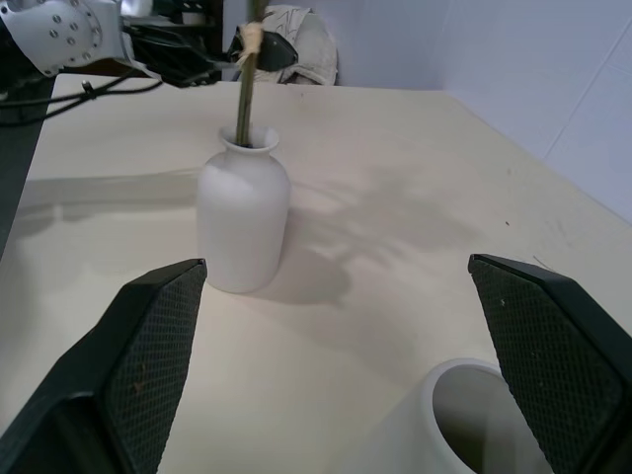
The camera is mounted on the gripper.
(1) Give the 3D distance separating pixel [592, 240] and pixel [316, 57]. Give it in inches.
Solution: around 40.2 inches
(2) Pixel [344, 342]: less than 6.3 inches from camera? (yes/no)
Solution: no
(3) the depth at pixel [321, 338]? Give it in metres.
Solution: around 0.329 metres
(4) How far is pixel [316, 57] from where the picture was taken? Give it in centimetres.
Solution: around 127.5 centimetres
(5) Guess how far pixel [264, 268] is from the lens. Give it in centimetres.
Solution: around 33.9 centimetres
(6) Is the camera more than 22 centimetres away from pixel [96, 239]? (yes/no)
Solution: yes
